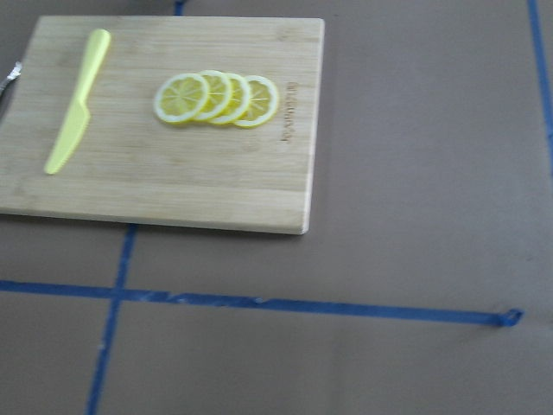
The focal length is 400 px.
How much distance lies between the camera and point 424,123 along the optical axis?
1.317 ft

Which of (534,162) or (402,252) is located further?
(534,162)

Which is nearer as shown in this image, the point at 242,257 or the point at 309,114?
the point at 242,257

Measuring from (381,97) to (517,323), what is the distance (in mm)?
247

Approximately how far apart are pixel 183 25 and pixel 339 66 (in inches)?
6.66

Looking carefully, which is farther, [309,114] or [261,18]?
[261,18]

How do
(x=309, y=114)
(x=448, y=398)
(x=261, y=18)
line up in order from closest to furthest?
(x=448, y=398)
(x=309, y=114)
(x=261, y=18)

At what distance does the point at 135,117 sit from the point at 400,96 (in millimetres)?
266

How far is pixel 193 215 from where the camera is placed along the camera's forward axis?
361mm

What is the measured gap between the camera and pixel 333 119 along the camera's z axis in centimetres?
40.2

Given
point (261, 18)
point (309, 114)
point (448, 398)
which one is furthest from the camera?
point (261, 18)

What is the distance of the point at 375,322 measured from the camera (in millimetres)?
352

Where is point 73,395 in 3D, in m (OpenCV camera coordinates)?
(-0.172, 0.159, 0.334)

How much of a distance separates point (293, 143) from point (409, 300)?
0.586ft

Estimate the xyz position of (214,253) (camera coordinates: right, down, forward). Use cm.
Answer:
(-5.8, 4.4, 36.6)

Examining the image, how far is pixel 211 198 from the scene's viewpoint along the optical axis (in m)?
0.365

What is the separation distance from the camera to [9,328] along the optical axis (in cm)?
34.7

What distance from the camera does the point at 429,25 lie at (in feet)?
1.419

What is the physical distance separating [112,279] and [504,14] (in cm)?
49.1

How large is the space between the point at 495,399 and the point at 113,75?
0.464 metres

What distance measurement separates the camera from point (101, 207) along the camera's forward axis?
0.363 metres

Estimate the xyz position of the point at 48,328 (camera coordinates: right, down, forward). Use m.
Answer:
(-0.200, 0.106, 0.348)

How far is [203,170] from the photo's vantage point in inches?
14.67
